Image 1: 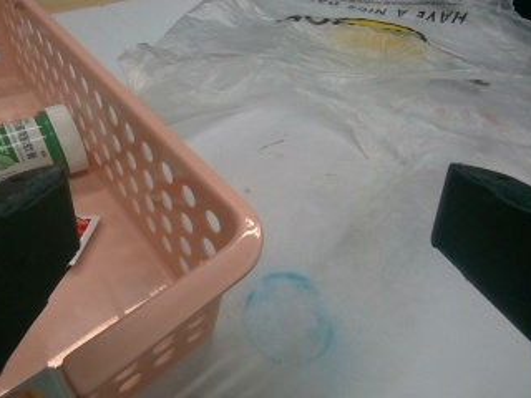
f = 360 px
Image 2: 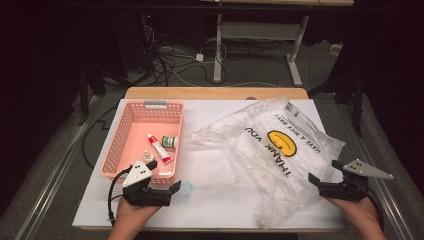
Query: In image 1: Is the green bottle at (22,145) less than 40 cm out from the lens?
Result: yes
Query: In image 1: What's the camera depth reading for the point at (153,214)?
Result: About 17.0 cm from the camera.
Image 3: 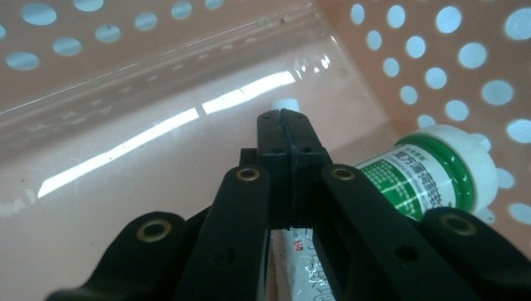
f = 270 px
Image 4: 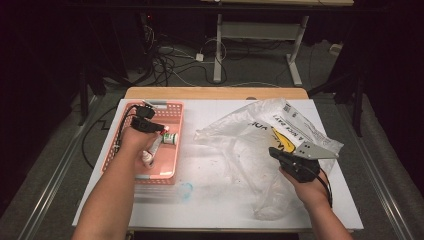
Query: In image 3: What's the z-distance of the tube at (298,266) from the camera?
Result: About 10.2 cm from the camera.
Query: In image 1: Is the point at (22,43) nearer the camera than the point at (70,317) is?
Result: no
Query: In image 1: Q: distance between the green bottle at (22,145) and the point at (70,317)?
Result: It comes to 9.5 cm.
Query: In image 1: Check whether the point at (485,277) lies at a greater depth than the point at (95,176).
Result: no
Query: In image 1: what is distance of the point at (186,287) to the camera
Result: The camera is 9.5 cm from the point at (186,287).
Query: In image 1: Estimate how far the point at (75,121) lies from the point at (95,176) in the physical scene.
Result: Just about 3.5 cm.
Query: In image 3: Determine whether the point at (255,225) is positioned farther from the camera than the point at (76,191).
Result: no
